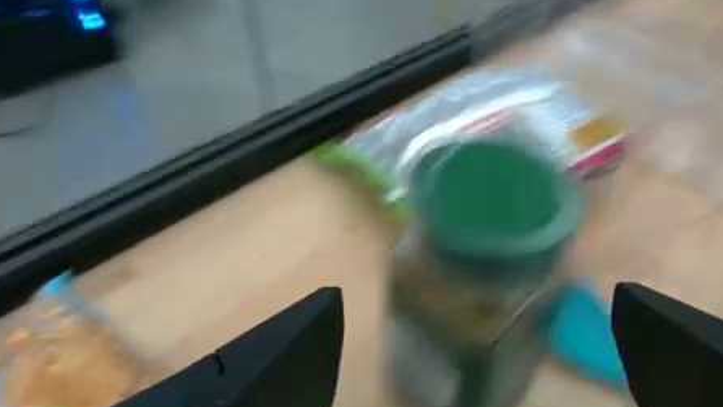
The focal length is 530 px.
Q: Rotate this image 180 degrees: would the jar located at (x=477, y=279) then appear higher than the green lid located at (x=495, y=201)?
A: yes
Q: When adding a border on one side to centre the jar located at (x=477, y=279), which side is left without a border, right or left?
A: left
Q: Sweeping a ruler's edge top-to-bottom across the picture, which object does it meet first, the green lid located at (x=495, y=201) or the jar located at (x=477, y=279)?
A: the green lid
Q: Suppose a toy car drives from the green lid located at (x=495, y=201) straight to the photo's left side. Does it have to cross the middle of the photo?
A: yes
